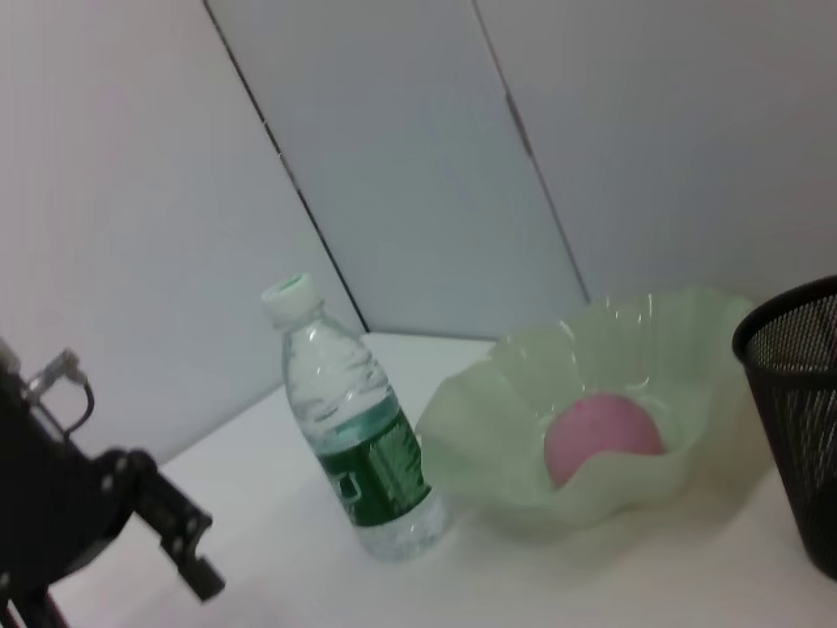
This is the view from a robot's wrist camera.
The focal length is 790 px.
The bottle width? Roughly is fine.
6cm

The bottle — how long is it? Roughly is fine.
18cm

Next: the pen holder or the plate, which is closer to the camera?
the pen holder

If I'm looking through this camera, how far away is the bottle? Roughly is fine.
45cm

